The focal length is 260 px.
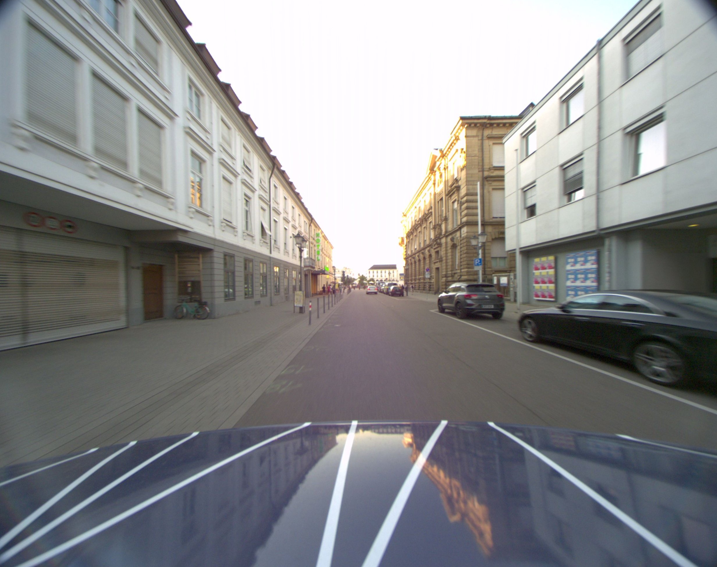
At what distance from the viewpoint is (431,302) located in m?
23.6

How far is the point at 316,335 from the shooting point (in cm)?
879

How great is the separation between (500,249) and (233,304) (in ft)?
81.1

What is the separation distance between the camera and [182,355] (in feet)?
21.2

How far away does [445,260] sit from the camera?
106 feet

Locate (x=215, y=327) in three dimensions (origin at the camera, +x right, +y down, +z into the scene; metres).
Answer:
(-5.80, 1.79, 10.63)

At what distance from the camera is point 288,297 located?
2555 centimetres

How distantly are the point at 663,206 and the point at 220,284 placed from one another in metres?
17.7

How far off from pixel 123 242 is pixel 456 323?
13.1m

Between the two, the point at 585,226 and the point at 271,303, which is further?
the point at 271,303

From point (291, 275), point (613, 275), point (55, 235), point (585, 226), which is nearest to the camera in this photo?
point (55, 235)

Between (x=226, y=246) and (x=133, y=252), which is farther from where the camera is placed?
(x=226, y=246)

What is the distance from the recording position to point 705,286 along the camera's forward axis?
10.4m

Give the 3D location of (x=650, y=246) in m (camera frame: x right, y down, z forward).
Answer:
(11.56, -1.47, 10.66)

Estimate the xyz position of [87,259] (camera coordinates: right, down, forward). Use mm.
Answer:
(-8725, -762, 8423)

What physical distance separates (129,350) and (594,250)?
60.8 feet

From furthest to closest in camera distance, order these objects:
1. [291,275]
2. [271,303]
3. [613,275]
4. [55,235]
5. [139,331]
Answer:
[291,275]
[271,303]
[613,275]
[139,331]
[55,235]

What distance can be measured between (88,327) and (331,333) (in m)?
9.30

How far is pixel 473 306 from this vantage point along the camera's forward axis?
416 inches

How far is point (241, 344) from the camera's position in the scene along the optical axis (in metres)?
7.70

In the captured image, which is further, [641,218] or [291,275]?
[291,275]

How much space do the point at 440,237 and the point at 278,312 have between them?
24156mm

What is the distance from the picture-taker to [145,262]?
1086cm
